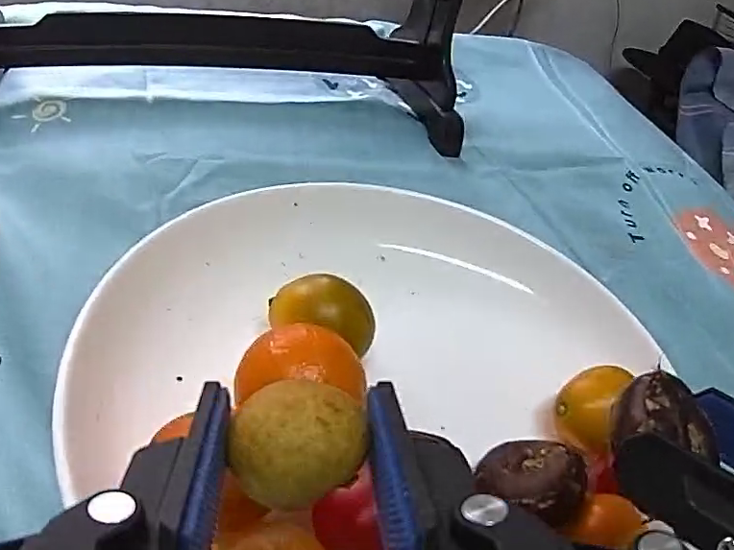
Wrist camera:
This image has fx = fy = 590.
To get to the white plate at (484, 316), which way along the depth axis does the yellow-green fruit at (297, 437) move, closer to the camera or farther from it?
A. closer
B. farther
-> B. farther
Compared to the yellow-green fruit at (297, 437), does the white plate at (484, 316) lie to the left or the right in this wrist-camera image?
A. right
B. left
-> A. right
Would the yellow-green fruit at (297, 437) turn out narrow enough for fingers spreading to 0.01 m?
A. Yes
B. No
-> B. No
